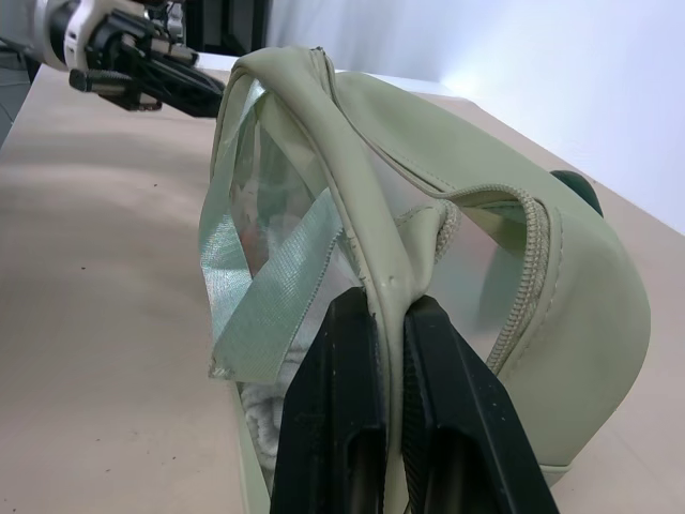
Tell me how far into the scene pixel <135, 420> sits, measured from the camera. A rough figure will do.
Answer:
20 centimetres
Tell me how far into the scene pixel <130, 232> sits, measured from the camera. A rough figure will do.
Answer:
31 centimetres
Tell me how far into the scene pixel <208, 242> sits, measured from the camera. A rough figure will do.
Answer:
21 centimetres
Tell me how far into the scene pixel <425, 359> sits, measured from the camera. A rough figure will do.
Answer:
7 centimetres
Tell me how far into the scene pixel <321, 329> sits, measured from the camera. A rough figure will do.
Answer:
8 centimetres
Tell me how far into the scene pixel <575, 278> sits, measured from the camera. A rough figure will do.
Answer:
10 centimetres
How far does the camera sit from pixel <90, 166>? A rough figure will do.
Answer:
37 centimetres
